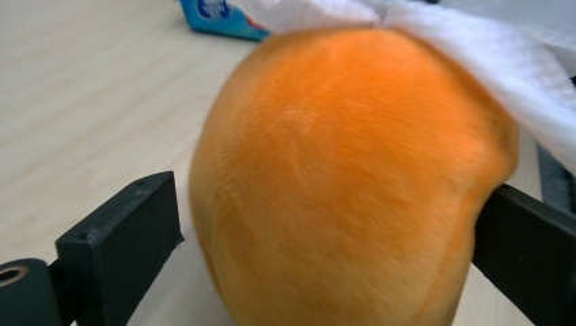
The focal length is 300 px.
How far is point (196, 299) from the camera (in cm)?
13.6
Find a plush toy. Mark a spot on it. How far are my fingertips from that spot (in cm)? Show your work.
Where the fingertips would meet: at (313, 182), depth ≈ 11.4 cm
Plush toy: at (356, 152), depth ≈ 5.9 cm
Ahead = object depth - fingertip depth = 5.9 - 11.4 = -5.5 cm
Right of the fingertips ≈ 0.4 cm
Down from the fingertips ≈ -1.0 cm
Straight-line distance = √(ahead² + right² + down²) = √((-5.5)² + 0.4² + (-1.0)²) = 5.6 cm
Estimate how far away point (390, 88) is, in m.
0.06
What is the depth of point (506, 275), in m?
0.07
